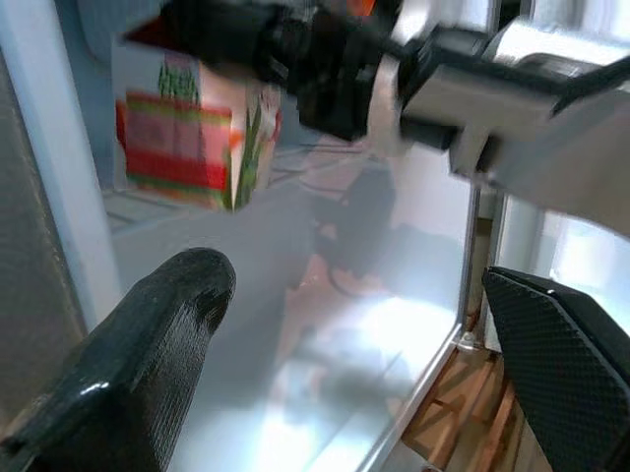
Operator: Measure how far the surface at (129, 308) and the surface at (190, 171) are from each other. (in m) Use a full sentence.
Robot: Going straight from the surface at (129, 308) to the surface at (190, 171) covers 0.143 m.
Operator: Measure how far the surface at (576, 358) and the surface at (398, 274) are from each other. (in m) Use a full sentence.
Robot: Going straight from the surface at (576, 358) to the surface at (398, 274) covers 0.396 m.
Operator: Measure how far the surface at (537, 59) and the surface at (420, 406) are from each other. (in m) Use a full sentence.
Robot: Going straight from the surface at (537, 59) to the surface at (420, 406) covers 0.341 m.
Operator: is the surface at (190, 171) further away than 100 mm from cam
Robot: Yes
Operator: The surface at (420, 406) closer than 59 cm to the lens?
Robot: Yes
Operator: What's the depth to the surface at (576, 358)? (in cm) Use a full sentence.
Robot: The estimated depth of the surface at (576, 358) from the camera is 6.7 cm.
